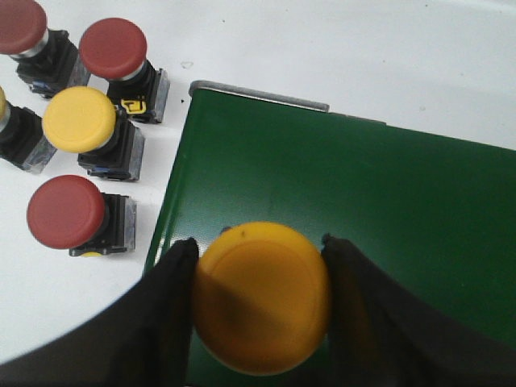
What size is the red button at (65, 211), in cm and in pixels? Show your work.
Actual size ≈ 3.7 cm
Opposite edges: (37, 189), (93, 233)
Size in the image = sqrt((93 - 37)^2 + (233 - 189)^2) = 71 px
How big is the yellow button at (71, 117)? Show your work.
Actual size ≈ 3.7 cm
Opposite edges: (45, 112), (114, 126)
Size in the image = sqrt((114 - 45)^2 + (126 - 112)^2) = 70 px
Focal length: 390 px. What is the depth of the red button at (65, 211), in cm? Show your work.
Distance from the camera = focal length * actual size / size in the image = 390 * 3.7 / 71 = 20.3 cm
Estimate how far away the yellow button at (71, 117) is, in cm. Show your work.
Distance from the camera = focal length * actual size / size in the image = 390 * 3.7 / 70 = 20.6 cm
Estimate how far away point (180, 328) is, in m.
0.10
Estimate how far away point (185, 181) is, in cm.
21.1
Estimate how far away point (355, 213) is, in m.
0.21
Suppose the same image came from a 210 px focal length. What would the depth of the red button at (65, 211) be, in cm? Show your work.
Distance from the camera = focal length * actual size / size in the image = 210 * 3.7 / 71 = 10.9 cm
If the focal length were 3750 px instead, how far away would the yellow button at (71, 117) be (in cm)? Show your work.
Distance from the camera = focal length * actual size / size in the image = 3750 * 3.7 / 70 = 198.2 cm
